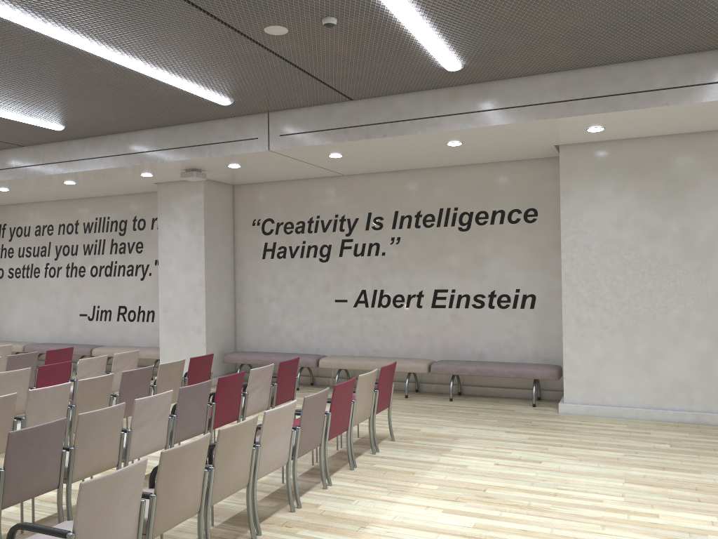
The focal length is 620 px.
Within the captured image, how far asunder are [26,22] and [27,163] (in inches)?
219

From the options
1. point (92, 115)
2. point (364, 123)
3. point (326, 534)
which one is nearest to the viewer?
point (326, 534)

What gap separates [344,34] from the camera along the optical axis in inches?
218

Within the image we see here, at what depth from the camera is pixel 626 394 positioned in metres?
7.83

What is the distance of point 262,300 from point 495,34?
22.0ft

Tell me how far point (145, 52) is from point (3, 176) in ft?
19.0

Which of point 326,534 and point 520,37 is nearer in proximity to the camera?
point 326,534

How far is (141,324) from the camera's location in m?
12.1

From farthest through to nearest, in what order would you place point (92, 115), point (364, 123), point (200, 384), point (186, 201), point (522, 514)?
point (186, 201), point (92, 115), point (364, 123), point (200, 384), point (522, 514)

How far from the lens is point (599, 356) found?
26.1ft

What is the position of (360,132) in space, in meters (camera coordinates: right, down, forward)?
(0.01, -1.68, 7.63)

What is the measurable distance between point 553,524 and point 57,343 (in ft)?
36.2

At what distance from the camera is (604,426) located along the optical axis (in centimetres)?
742

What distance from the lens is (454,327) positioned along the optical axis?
31.5 feet

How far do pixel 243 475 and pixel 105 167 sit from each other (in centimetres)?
656

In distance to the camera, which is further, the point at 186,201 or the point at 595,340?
the point at 186,201

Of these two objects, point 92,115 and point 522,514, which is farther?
point 92,115

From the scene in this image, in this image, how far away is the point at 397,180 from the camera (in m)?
9.97

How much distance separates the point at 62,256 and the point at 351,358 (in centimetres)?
706

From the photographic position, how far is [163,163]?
9001mm

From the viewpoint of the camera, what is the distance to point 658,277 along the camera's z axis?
7680mm

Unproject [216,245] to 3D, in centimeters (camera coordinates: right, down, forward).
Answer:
(-247, -42, 1077)

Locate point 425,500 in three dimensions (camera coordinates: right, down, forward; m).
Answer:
(0.54, 1.89, 5.11)
